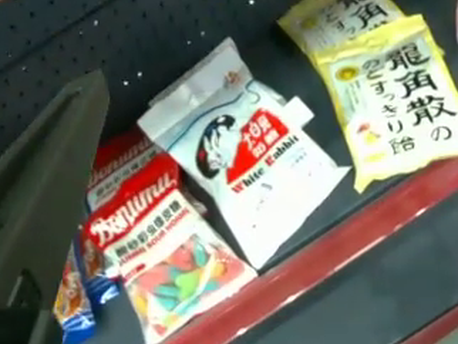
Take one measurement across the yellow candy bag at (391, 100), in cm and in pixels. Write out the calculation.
True size: about 12.3 cm
Endpoints: (338, 118), (452, 80)
Apparent size = sqrt((452 - 338)^2 + (118 - 80)^2) = 120 px
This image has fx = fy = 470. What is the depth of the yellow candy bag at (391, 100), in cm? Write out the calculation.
Distance = focal length * true size / apparent size = 470 * 12.3 / 120 = 48.2 cm
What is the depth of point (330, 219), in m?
0.47
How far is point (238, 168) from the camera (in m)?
0.50
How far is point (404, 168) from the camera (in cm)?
45.7
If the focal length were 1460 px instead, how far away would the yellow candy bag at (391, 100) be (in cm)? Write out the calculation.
Distance = focal length * true size / apparent size = 1460 * 12.3 / 120 = 149.7 cm
